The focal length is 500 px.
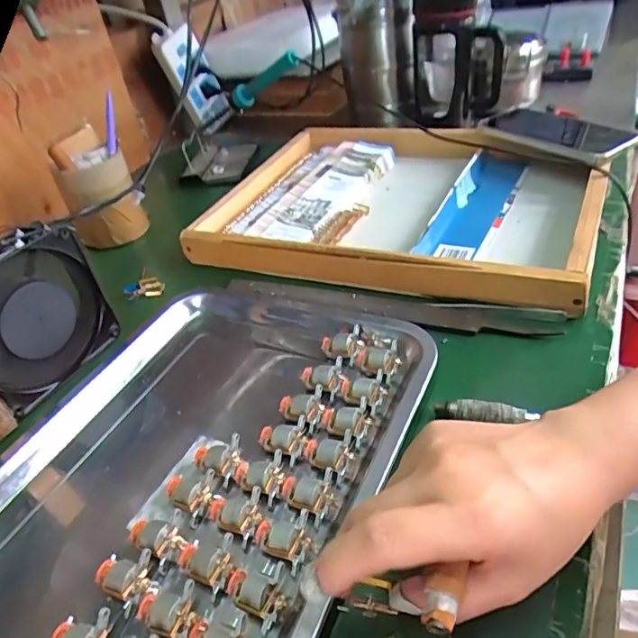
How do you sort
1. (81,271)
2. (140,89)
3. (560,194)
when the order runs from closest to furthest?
(81,271) → (560,194) → (140,89)

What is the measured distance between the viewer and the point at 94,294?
46.2cm

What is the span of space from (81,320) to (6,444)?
4.76 inches

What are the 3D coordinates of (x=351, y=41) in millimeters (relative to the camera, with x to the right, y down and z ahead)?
(54, -456, 827)

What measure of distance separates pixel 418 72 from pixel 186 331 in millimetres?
583

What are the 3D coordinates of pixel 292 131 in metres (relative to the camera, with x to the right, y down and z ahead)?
(-0.051, -0.358, 0.961)

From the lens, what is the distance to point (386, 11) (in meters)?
0.804

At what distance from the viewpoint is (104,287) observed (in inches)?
27.03

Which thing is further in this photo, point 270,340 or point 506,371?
point 270,340

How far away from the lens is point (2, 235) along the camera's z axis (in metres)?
0.400

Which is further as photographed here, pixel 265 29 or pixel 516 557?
pixel 265 29

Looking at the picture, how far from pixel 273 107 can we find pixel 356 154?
1.069ft

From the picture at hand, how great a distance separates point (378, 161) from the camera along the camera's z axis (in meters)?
0.668

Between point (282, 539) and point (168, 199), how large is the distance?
77.1 centimetres

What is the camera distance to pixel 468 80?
80.9cm

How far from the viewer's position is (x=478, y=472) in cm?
20.5

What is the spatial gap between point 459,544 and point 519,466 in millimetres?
47

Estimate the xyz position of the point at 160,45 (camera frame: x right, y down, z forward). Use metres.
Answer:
(-0.256, -0.442, 0.815)

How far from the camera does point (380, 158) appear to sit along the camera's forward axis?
2.208ft

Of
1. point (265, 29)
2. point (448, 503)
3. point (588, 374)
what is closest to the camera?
point (448, 503)

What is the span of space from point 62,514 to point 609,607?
1.432 feet

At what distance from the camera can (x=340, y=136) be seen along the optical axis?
73.8 cm

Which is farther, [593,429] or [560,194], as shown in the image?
[560,194]
